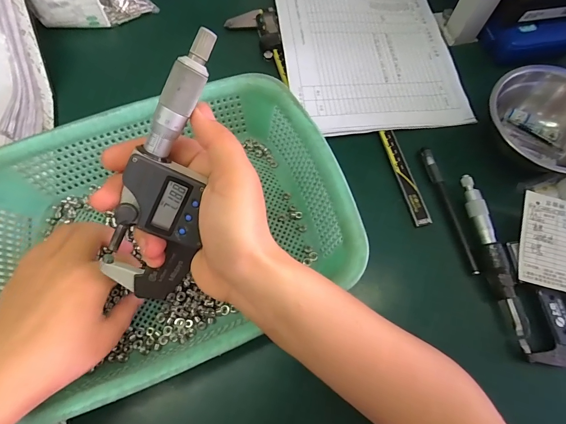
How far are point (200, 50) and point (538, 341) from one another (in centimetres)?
35.5

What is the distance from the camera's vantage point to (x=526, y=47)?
37.7cm

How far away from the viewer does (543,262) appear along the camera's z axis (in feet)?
0.964

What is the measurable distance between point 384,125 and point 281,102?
0.440ft

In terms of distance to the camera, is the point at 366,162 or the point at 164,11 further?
the point at 164,11

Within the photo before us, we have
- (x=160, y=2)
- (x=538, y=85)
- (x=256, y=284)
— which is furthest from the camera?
(x=160, y=2)

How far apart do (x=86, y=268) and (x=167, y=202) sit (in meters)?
0.084

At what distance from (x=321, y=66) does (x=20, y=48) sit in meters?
0.344

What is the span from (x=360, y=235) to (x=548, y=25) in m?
0.366

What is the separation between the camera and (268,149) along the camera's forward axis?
13.80 inches

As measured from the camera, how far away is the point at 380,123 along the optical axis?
1.189 feet

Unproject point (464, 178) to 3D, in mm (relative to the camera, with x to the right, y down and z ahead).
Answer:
(187, -34, 330)

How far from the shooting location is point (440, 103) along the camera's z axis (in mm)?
377

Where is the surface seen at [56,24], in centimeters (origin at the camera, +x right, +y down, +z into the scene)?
(-28.8, -24.0, 41.3)

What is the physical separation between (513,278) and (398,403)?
6.78 inches

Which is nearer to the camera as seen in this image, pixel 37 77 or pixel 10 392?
pixel 10 392

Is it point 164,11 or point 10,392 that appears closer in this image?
point 10,392

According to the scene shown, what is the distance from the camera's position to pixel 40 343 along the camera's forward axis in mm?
195

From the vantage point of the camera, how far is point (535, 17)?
1.201ft

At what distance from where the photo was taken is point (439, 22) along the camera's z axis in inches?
16.65

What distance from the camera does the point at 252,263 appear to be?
0.173 m

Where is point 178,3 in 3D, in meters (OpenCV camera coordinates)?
(-0.158, -0.314, 0.487)

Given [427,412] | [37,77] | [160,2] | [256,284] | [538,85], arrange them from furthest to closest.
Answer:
1. [160,2]
2. [37,77]
3. [538,85]
4. [427,412]
5. [256,284]
